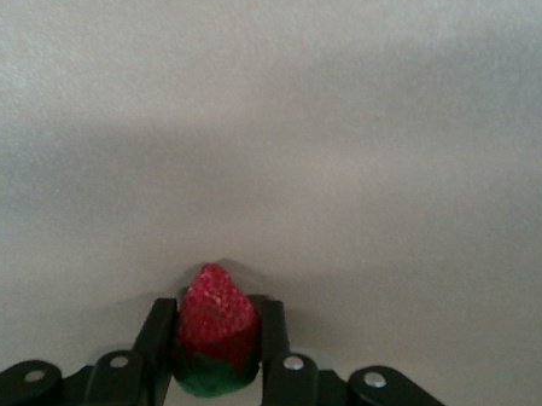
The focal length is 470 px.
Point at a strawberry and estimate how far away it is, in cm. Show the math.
Location: (217, 325)
Edge pixels: (216, 264), (216, 395)
Size in the image = 395 - 264 = 131 px
Real size ≈ 4.0 cm
Distance from the camera = focal length * real size / size in the image = 470 * 4.0 / 131 = 14.4 cm
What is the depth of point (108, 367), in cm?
11.7
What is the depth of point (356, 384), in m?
0.109
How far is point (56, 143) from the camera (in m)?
0.154
